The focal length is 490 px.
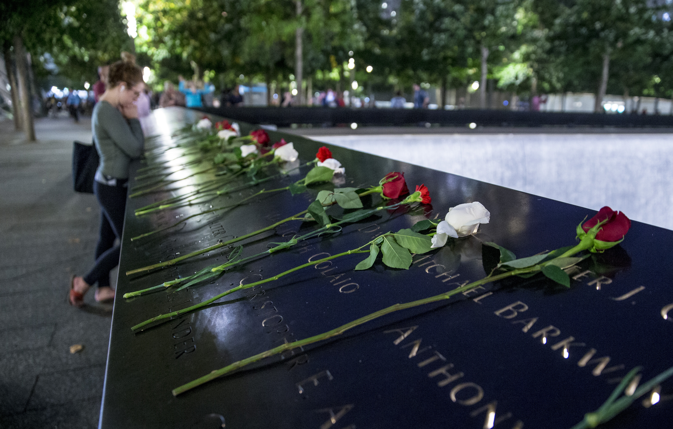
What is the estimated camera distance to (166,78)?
36.4 m

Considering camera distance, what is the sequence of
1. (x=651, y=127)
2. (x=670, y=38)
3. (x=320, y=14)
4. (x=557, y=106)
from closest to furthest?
(x=651, y=127) → (x=320, y=14) → (x=670, y=38) → (x=557, y=106)

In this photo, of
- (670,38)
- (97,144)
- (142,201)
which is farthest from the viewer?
(670,38)

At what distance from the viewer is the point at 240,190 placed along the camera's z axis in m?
2.36

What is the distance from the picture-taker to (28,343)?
10.7ft

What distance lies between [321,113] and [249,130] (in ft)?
29.5

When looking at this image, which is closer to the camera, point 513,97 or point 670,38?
point 670,38

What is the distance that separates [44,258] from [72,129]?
17497 millimetres

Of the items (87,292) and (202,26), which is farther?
(202,26)

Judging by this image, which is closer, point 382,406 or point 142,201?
point 382,406

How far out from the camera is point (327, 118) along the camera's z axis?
13.8 meters

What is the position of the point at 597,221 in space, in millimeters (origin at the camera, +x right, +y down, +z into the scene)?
(617, 17, 1150)

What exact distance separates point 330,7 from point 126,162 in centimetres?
1957

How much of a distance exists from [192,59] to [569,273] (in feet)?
87.2

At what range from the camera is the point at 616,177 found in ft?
29.6

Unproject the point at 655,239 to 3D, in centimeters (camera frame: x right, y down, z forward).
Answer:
(88, 7, 134)

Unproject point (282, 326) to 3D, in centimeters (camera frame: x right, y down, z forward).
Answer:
(-11, 24, 103)

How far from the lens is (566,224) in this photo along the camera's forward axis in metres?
1.49

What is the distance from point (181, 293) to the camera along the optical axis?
125cm

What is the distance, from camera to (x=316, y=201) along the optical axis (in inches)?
62.3

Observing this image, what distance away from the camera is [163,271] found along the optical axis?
1422 mm

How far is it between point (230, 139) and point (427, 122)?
36.0ft

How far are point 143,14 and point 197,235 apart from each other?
2568cm
